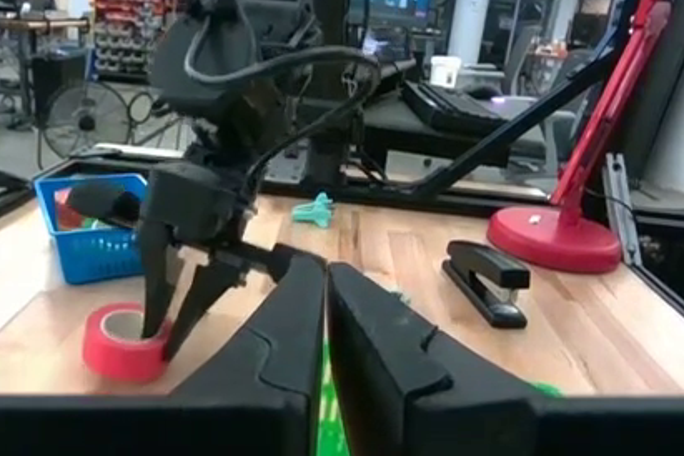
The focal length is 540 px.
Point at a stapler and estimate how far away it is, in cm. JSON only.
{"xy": [476, 260], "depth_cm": 48.8}
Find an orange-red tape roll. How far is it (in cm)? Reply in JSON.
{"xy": [122, 356], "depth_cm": 35.0}
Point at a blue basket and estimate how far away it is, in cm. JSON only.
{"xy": [95, 252], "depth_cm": 44.9}
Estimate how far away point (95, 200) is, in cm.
40.3
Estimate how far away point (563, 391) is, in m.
0.373
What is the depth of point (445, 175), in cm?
72.2
